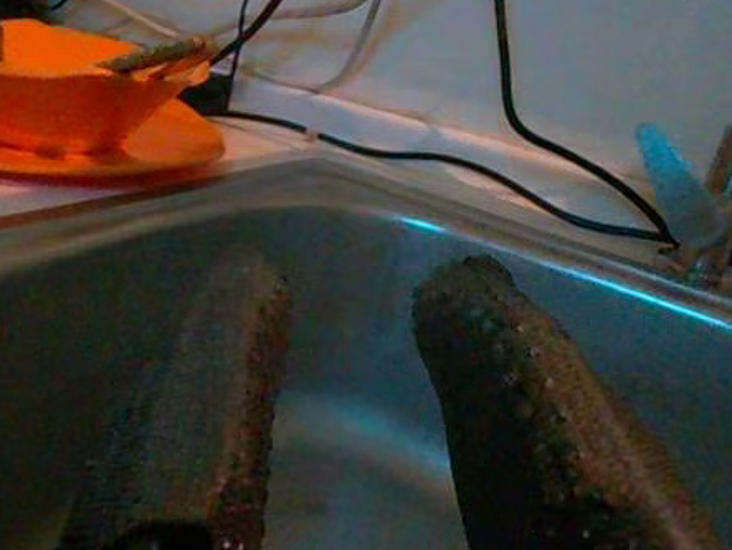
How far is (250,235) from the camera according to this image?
394 mm

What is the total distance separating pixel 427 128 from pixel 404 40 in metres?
0.070

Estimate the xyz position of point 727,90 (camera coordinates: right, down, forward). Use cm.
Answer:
(21.7, -11.2, 40.8)

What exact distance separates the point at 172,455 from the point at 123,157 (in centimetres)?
36.8

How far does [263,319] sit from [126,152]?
35.7 cm

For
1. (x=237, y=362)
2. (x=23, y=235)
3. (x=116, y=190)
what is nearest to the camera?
(x=237, y=362)

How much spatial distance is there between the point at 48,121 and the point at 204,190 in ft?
0.316

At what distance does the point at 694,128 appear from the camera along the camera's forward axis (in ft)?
1.386

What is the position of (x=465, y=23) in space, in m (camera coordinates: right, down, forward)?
(0.071, -0.182, 0.474)

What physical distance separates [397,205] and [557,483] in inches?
14.79

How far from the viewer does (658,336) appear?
0.379m

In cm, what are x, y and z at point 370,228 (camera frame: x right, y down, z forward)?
(0.2, -3.0, 42.7)

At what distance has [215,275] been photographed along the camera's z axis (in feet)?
0.301

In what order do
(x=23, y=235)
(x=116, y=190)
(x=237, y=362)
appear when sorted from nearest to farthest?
1. (x=237, y=362)
2. (x=23, y=235)
3. (x=116, y=190)

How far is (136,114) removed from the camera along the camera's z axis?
379 mm

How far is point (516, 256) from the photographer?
1.338 feet

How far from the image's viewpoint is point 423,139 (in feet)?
1.684

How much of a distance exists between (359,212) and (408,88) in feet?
0.472

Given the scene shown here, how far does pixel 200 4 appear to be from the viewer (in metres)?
0.573

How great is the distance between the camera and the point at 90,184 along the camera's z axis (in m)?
0.358

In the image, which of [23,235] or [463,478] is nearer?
[463,478]

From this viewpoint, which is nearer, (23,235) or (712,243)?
(23,235)
